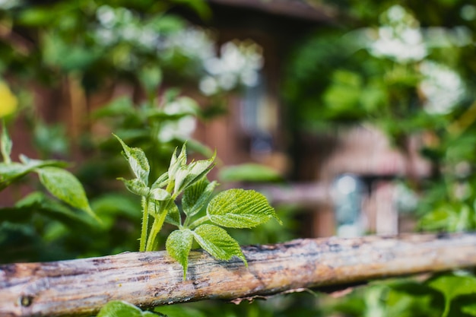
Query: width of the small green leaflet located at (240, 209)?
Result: About 1.1 inches.
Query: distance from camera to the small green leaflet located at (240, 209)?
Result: About 19.0 inches.
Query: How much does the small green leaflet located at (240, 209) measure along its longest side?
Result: About 1.9 inches.
